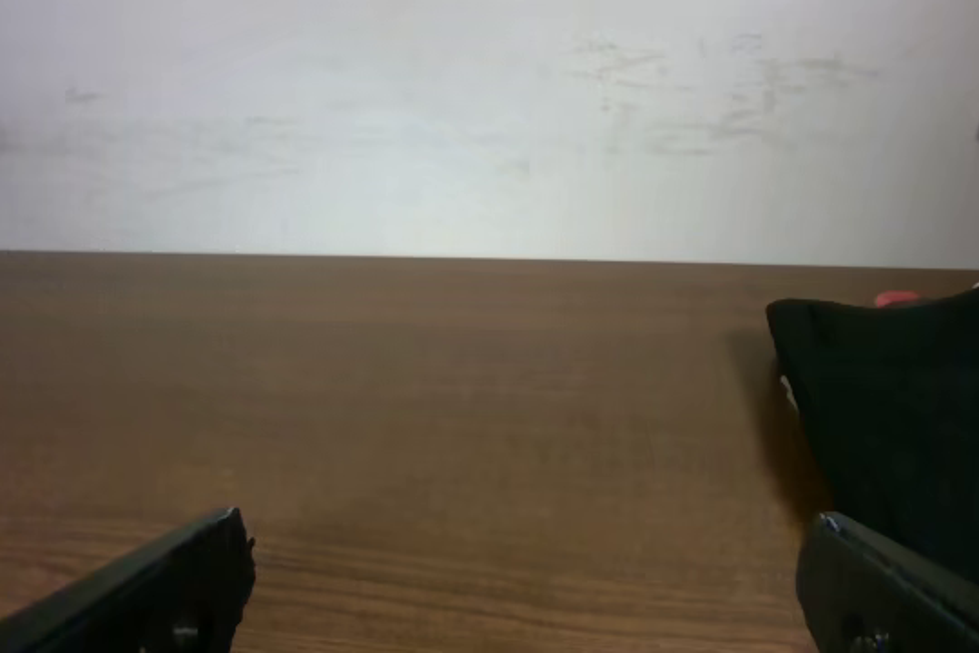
<question>What is the Euclidean distance from the gripper fingertips to the black garment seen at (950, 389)?
1. 25.7 inches
2. 15.1 inches</question>
<answer>2</answer>
